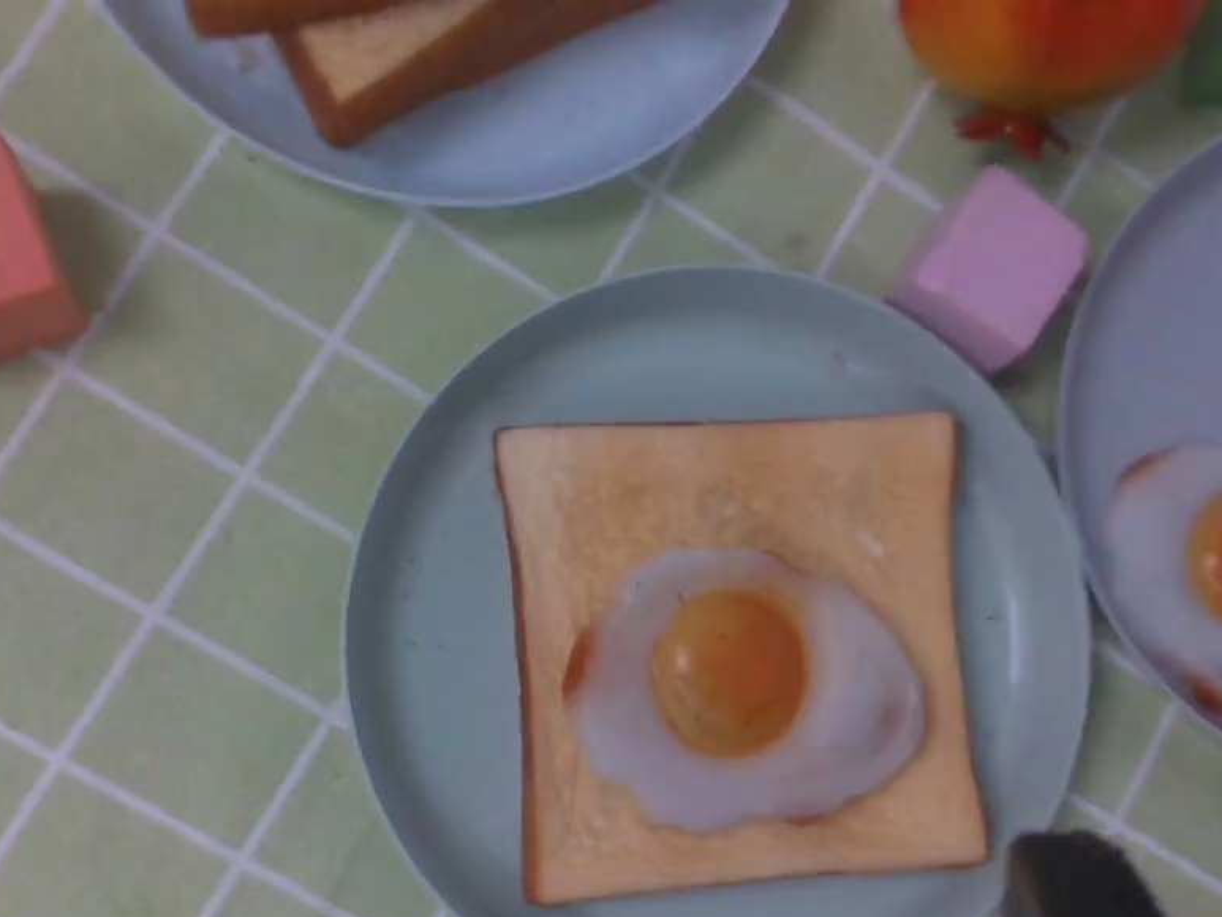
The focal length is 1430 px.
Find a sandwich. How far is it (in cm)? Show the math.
Pixel: (731, 547)
Edges: (726, 425), (756, 879)
Size in pixels = √((756 - 726)² + (879 - 425)²) = 455 px
True size ≈ 10.9 cm
Distance = focal length × true size / size in pixels = 1430 × 10.9 / 455 = 34.3 cm
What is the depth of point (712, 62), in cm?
36.0
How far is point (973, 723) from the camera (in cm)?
36.8
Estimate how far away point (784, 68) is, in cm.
37.6
